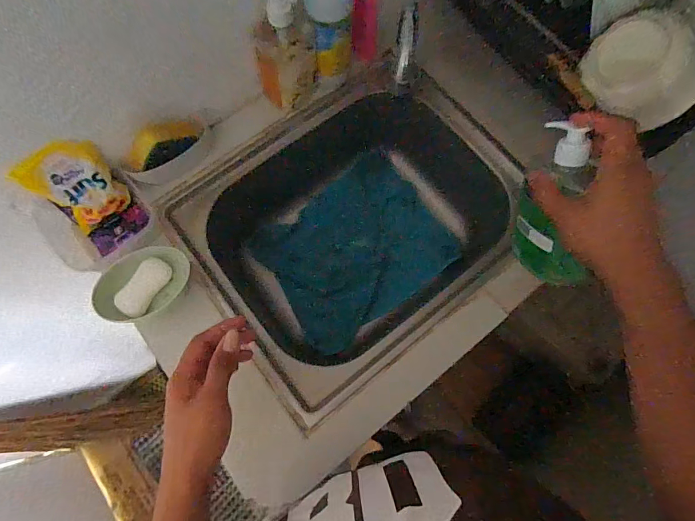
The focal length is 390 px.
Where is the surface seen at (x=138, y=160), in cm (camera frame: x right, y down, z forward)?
(-28.5, -13.6, 53.0)

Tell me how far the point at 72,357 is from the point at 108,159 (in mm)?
742

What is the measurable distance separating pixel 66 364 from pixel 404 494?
3.379 ft

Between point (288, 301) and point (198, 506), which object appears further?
point (288, 301)

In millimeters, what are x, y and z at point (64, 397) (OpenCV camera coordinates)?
(-736, 356, 1012)

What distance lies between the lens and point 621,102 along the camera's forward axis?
0.46 metres

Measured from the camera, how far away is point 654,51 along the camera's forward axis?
43.7 cm

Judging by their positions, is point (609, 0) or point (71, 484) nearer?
point (609, 0)

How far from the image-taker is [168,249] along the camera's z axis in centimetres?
53.1

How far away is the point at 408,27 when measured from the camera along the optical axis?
0.40 meters

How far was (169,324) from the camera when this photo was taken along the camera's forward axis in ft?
1.71

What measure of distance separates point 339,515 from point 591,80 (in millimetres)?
569

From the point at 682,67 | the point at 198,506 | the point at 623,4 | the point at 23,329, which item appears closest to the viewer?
the point at 198,506

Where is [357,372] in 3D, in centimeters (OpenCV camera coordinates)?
(1.4, 15.3, 53.4)

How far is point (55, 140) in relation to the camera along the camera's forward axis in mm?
470

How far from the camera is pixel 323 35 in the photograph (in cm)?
56.0

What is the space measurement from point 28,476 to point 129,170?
3.259 ft

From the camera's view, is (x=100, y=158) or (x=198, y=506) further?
(x=100, y=158)

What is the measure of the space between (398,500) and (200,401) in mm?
190

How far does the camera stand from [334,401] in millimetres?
521

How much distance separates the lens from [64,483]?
114.7 centimetres

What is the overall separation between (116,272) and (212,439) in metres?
0.27

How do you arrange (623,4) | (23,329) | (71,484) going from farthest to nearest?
(71,484) > (23,329) > (623,4)
